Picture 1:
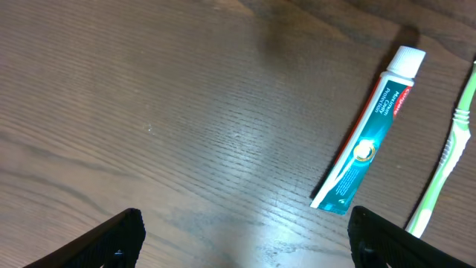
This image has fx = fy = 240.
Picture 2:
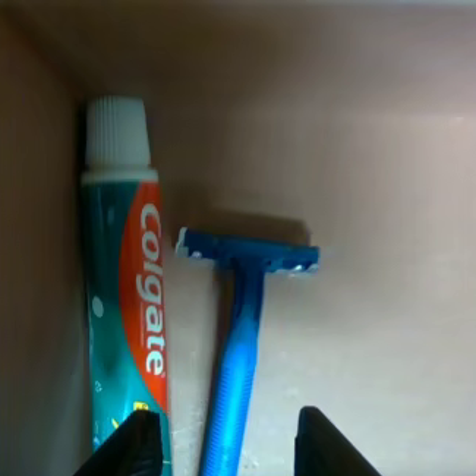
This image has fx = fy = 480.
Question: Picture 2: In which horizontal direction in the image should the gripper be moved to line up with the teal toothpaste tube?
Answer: left

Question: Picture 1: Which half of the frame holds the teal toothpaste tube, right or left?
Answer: right

